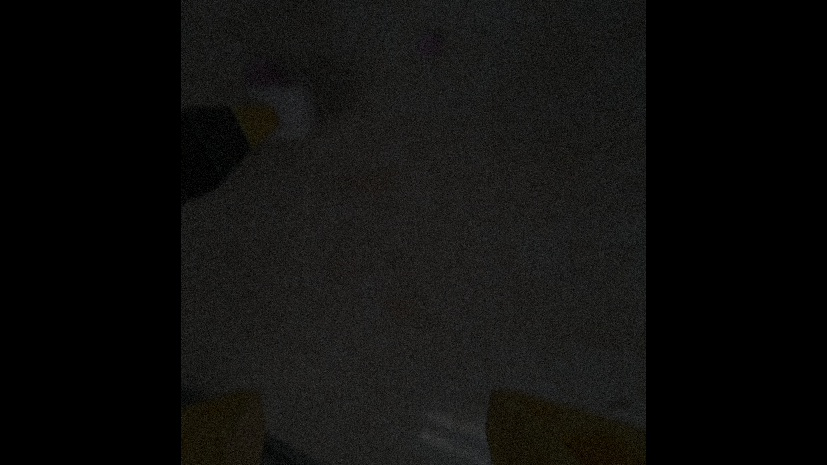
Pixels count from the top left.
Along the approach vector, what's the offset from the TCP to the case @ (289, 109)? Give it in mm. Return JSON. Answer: {"result_mm": 292}
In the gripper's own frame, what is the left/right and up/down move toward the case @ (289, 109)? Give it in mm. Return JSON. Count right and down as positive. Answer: {"right_mm": -69, "down_mm": -33}
